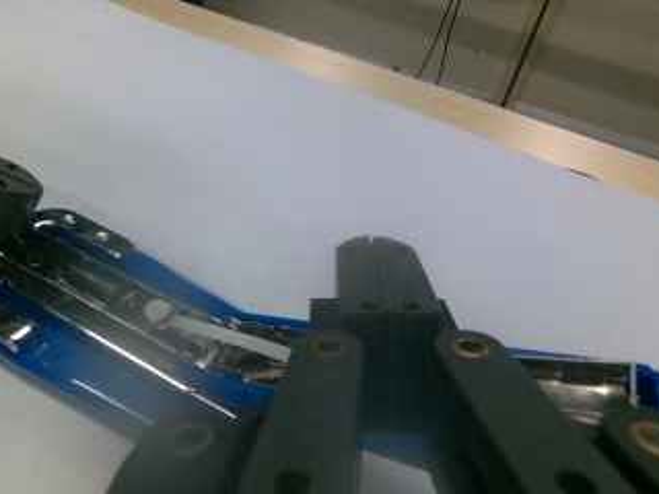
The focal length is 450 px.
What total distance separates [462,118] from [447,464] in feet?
1.091

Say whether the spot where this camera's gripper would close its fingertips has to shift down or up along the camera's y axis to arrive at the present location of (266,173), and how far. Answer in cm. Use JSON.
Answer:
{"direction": "up", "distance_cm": 4.6}

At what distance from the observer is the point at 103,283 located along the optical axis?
14.7 centimetres

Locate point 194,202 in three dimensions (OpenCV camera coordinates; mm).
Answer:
(-65, -21, 217)

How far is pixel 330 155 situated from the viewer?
10.19 inches

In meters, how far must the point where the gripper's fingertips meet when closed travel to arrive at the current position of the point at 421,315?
0.036

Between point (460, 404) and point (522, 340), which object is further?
point (522, 340)

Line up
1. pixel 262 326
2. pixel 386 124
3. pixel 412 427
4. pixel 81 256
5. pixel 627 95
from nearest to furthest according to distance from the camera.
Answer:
pixel 412 427 < pixel 262 326 < pixel 81 256 < pixel 386 124 < pixel 627 95

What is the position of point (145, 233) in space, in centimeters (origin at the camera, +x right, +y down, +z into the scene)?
(-8.2, -0.6, 20.0)

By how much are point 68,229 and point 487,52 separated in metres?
1.373

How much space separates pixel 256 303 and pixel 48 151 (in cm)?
14.8

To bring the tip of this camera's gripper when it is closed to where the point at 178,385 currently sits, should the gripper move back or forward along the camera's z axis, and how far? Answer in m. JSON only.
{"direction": "forward", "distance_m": 0.019}

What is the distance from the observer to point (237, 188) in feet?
0.752

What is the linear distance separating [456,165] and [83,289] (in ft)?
0.681

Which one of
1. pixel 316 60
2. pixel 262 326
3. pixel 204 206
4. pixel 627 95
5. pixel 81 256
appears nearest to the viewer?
pixel 262 326

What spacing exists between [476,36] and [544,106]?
0.955ft

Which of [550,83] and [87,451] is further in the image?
[550,83]

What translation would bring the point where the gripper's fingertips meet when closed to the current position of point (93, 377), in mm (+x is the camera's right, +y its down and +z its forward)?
(-82, 34, 26)

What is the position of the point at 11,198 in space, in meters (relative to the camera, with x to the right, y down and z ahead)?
(-0.102, -0.015, 0.142)

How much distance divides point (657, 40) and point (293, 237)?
136.1 cm

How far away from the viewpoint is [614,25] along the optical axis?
1.147 metres

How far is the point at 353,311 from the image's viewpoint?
7.8 centimetres

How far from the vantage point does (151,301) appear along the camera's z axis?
140 millimetres

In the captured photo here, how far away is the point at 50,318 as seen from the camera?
5.71 inches

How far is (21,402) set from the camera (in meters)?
0.142

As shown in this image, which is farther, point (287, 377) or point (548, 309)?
point (548, 309)

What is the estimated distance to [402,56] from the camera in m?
1.371
